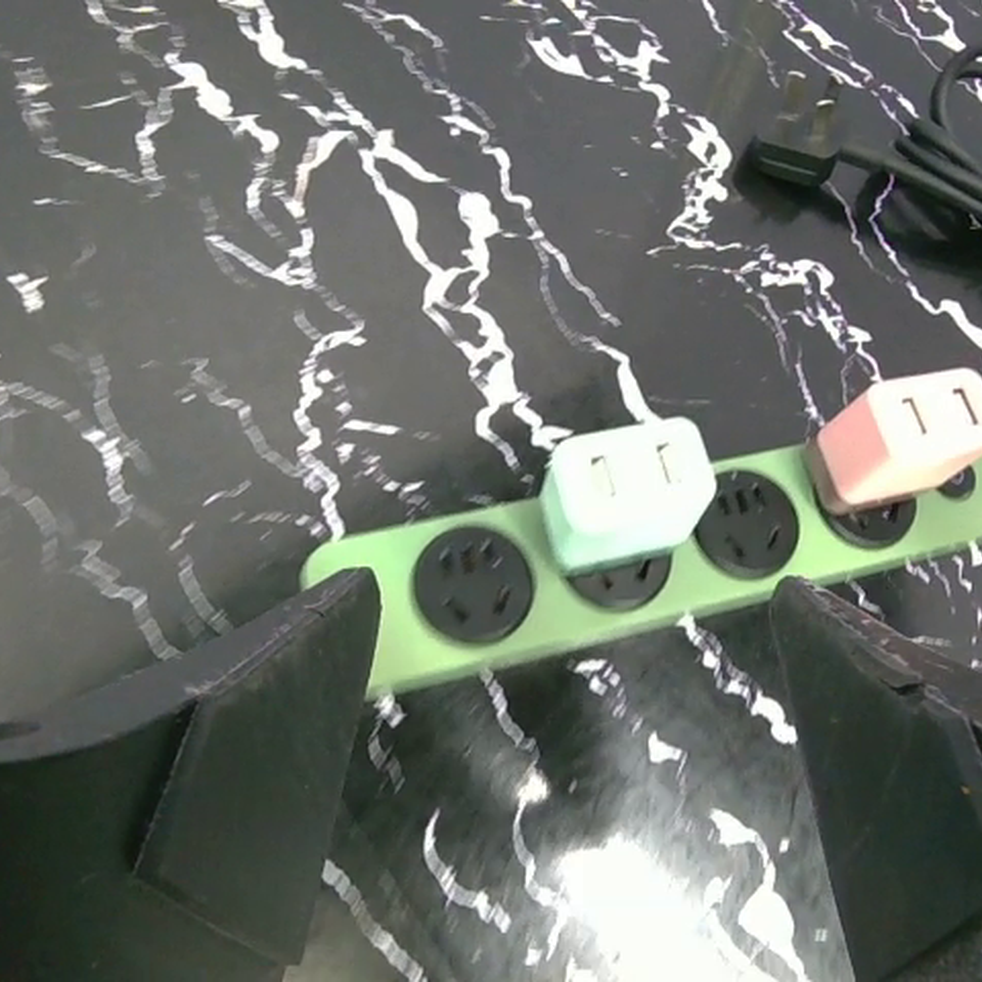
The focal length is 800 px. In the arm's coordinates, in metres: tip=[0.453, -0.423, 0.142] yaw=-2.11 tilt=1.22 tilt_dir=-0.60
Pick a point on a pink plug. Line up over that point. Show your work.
Pink plug: at (917, 428)
Going straight down, the gripper lands at: (514, 681)
Error right in the image ≈ 0.104 m
Error up in the image ≈ 0.063 m
Image right, in the arm's axes = (cos(yaw), sin(yaw)) = (cos(-2.11), sin(-2.11)) = (-0.513, -0.858)
Image up, in the arm's axes = (-sin(yaw), cos(yaw)) = (0.858, -0.513)
Move = error right × image right + error up × image up = 0.104 × (-0.513, -0.858) + 0.063 × (0.858, -0.513) = (0.001, -0.122) m
Goal = tip + move = (0.453, -0.423) + (0.001, -0.122) = (0.454, -0.545) m
Length of the move = √(0.001² + (-0.122)²) = 0.122 m
Lined up before moving (within 0.02 m)? 0.122 ≥ 0.02, so no
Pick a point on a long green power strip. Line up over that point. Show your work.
Long green power strip: at (416, 655)
Going straight down, the gripper lands at: (514, 681)
Error right in the image ≈ -0.031 m
Error up in the image ≈ 0.003 m
Image right, in the arm's axes = (cos(yaw), sin(yaw)) = (cos(-2.11), sin(-2.11)) = (-0.513, -0.858)
Image up, in the arm's axes = (-sin(yaw), cos(yaw)) = (0.858, -0.513)
Move = error right × image right + error up × image up = -0.031 × (-0.513, -0.858) + 0.003 × (0.858, -0.513) = (0.018, 0.025) m
Goal = tip + move = (0.453, -0.423) + (0.018, 0.025) = (0.471, -0.398) m
Length of the move = √(0.018² + 0.025²) = 0.031 m
Lined up before moving (within 0.02 m)? 0.031 ≥ 0.02, so no
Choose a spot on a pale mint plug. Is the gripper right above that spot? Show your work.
Pale mint plug: at (631, 489)
Going straight down, the gripper lands at: (514, 681)
Error right in the image ≈ 0.021 m
Error up in the image ≈ 0.039 m
Image right, in the arm's axes = (cos(yaw), sin(yaw)) = (cos(-2.11), sin(-2.11)) = (-0.513, -0.858)
Image up, in the arm's axes = (-sin(yaw), cos(yaw)) = (0.858, -0.513)
Move = error right × image right + error up × image up = 0.021 × (-0.513, -0.858) + 0.039 × (0.858, -0.513) = (0.023, -0.038) m
Goal = tip + move = (0.453, -0.423) + (0.023, -0.038) = (0.476, -0.461) m
Length of the move = √(0.023² + (-0.038)²) = 0.044 m
Lined up (within 0.02 m)? 0.044 ≥ 0.02, so no
